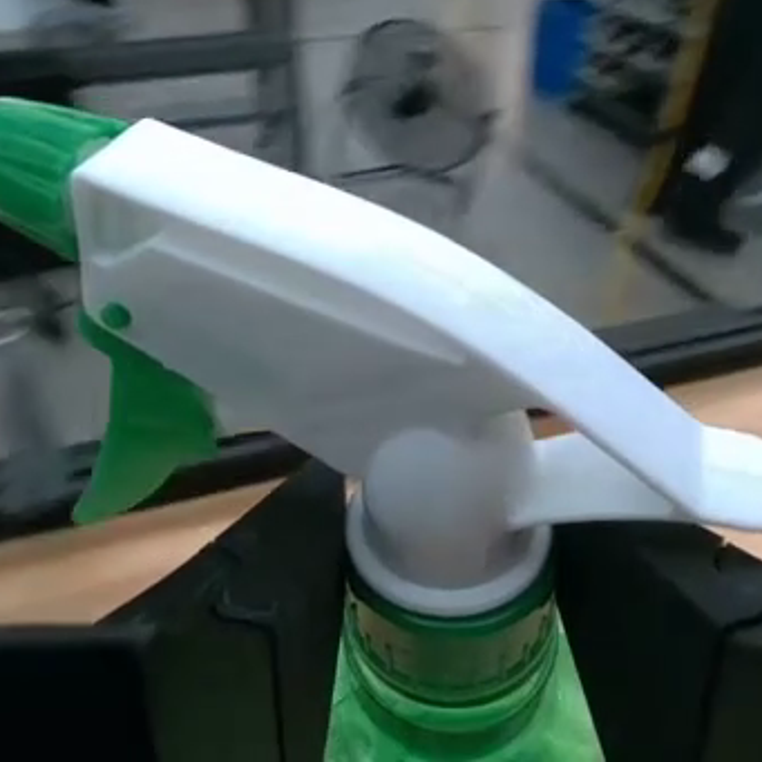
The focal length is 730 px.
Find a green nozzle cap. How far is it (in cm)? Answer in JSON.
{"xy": [27, 139], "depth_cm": 7.5}
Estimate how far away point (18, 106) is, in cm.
7.9
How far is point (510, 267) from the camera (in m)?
2.259
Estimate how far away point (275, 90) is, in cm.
254.9
